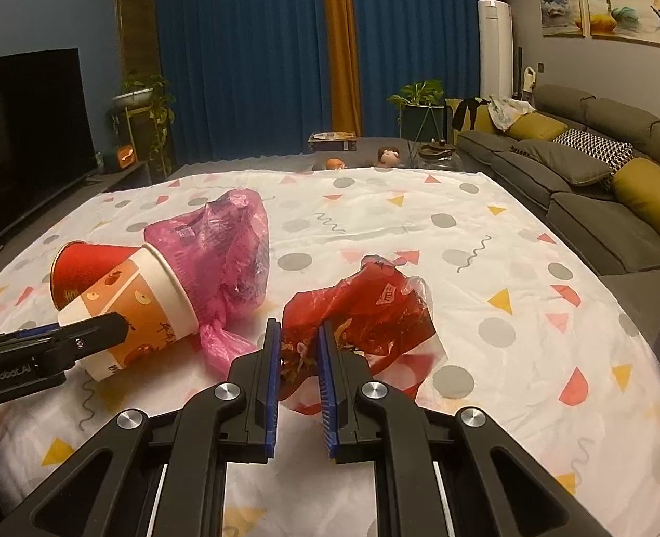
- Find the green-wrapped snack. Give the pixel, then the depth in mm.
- I don't see any green-wrapped snack in this image.
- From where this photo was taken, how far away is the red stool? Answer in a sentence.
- The camera can't see the red stool from here.
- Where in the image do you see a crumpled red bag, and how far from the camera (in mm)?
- (363, 323), 126 millimetres
